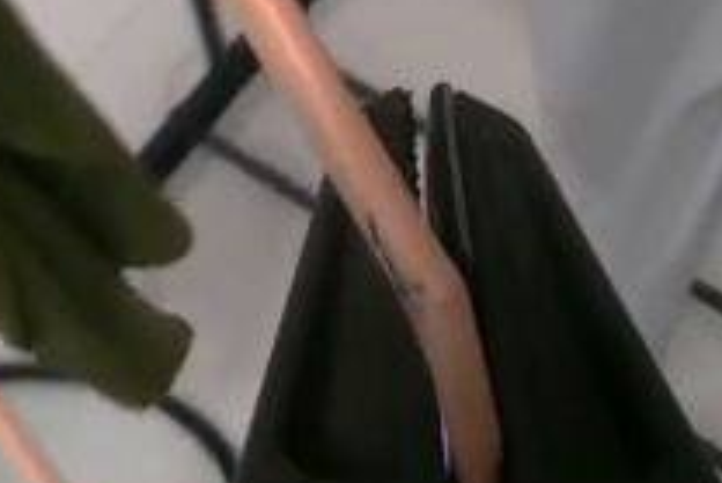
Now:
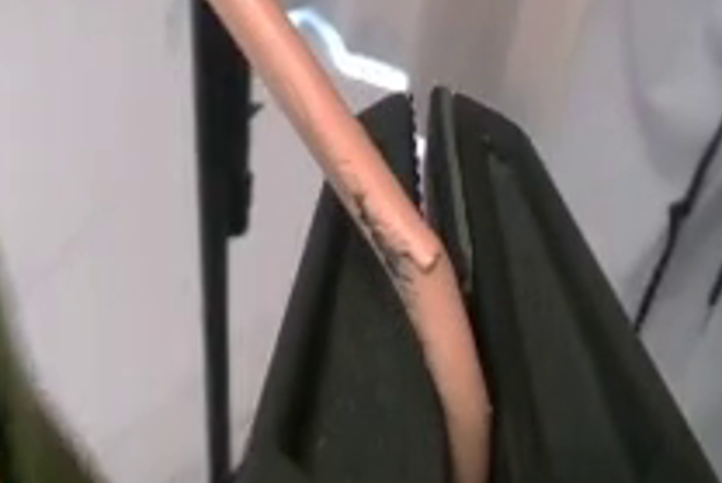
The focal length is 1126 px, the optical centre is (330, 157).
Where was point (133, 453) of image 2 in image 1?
[129, 49]
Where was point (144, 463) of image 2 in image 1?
[142, 57]
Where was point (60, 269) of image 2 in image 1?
out of view
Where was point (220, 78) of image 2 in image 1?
out of view
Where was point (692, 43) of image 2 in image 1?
out of view
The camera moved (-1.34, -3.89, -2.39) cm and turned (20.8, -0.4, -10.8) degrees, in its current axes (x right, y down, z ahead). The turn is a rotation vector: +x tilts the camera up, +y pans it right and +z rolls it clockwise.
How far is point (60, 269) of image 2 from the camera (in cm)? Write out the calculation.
Same point in image 1: out of view, so can't triangulate
Depth ≈ 151.5 cm
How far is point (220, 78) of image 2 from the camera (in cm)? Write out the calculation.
Same point in image 1: out of view, so can't triangulate
Depth ≈ 82.3 cm
